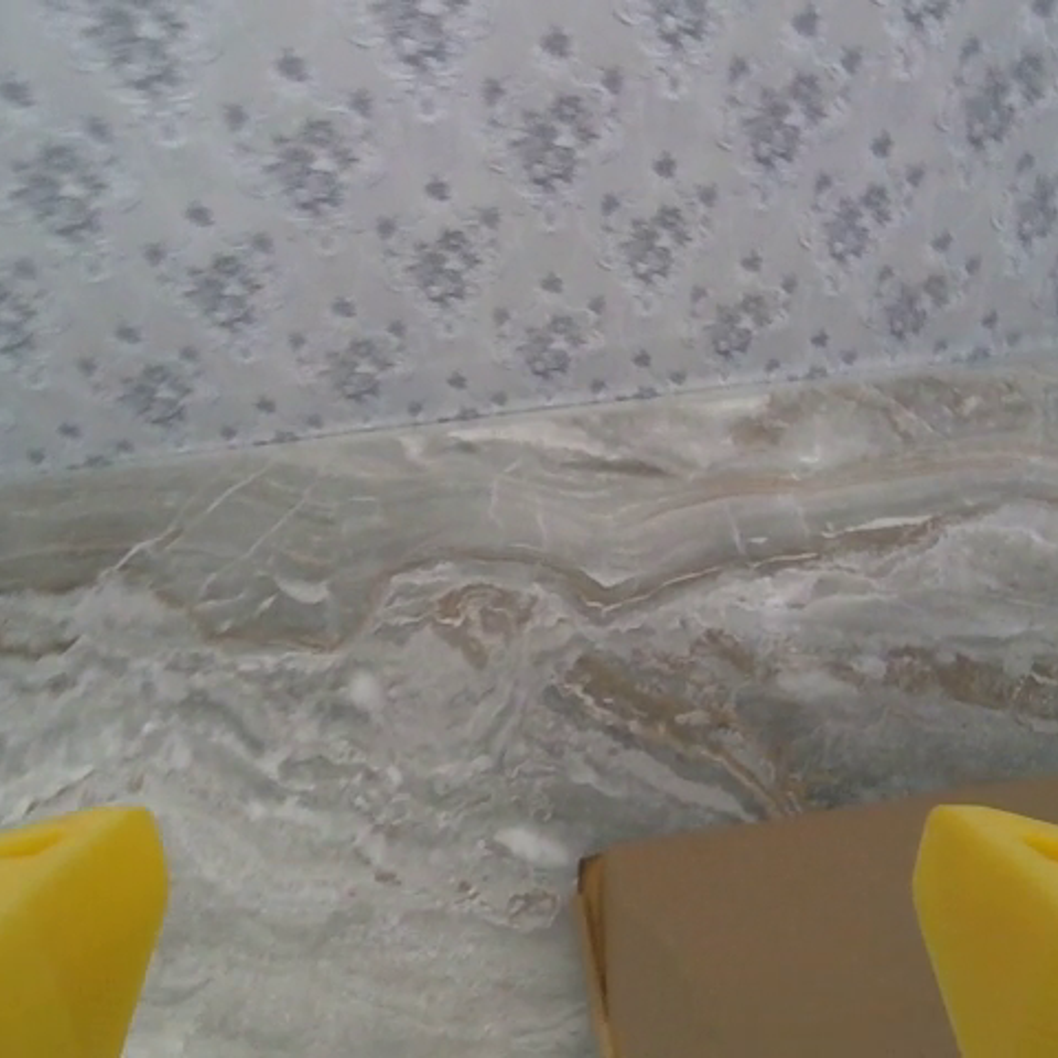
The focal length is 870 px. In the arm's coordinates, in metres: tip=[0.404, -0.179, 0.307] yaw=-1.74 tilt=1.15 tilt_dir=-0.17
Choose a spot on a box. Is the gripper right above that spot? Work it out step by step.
Box: at (763, 937)
Spot straight below the gripper: below the image
Offset right in the image ≈ 0.081 m
Offset up in the image ≈ 0.051 m
Image right, in the arm's axes = (cos(yaw), sin(yaw)) = (cos(-1.74), sin(-1.74)) = (-0.168, -0.986)
Image up, in the arm's axes = (-sin(yaw), cos(yaw)) = (0.986, -0.168)
Move = offset right × image right + offset up × image up = 0.081 × (-0.168, -0.986) + 0.051 × (0.986, -0.168) = (0.037, -0.088) m
Target = tip + move = (0.404, -0.179) + (0.037, -0.088) = (0.441, -0.267) m
Length of the move = √(0.037² + (-0.088)²) = 0.095 m
Lined up (within 0.02 m)? 0.095 ≥ 0.02, so no
